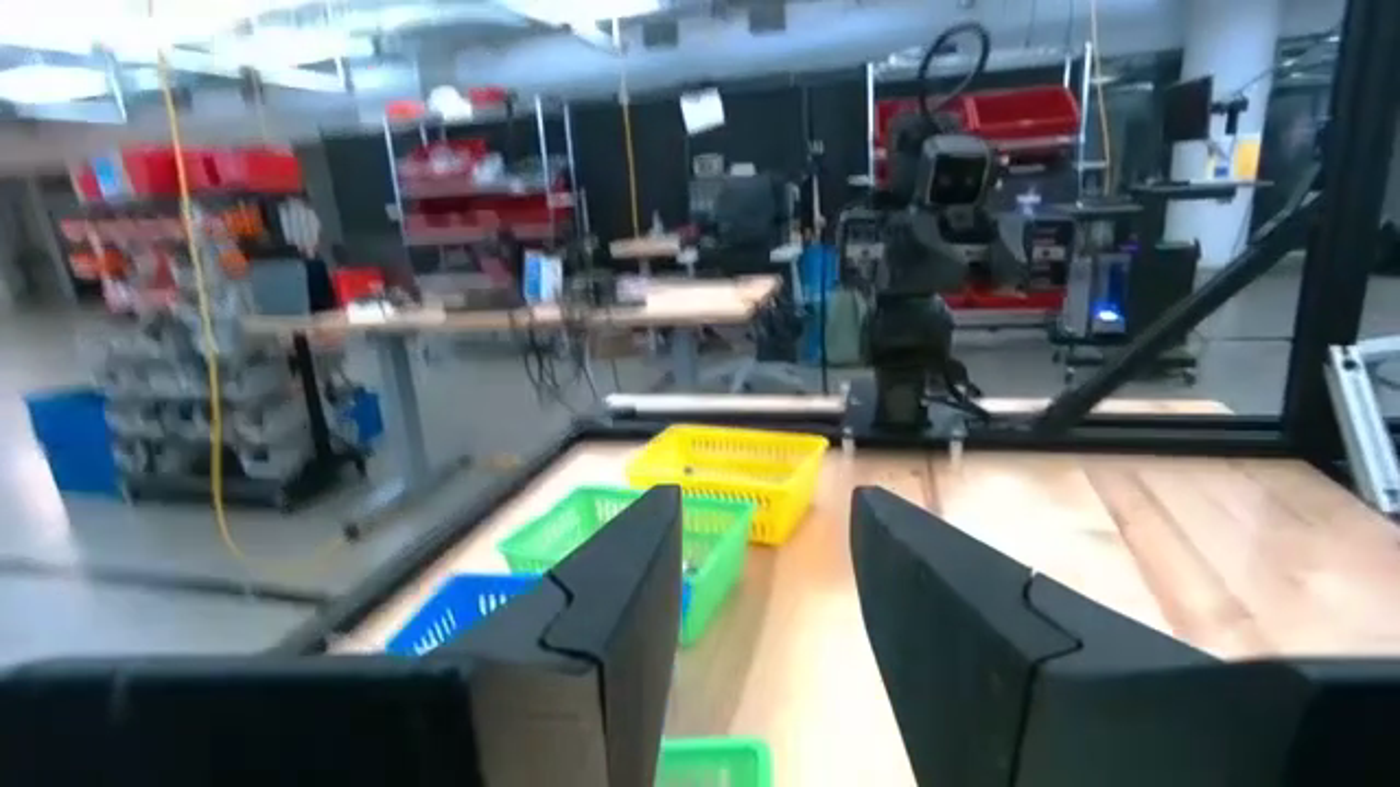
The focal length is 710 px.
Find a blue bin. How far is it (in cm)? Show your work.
Pixel: (66, 416)
Opposite edges: (62, 390), (82, 493)
Size in the image = √((82 - 62)² + (493 - 390)²) = 105 px
Actual size ≈ 46.0 cm
Depth = focal length × actual size / size in the image = 710 × 46.0 / 105 = 311.0 cm
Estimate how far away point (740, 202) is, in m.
3.14
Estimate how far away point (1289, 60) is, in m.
3.76
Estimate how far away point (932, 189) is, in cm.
55.3
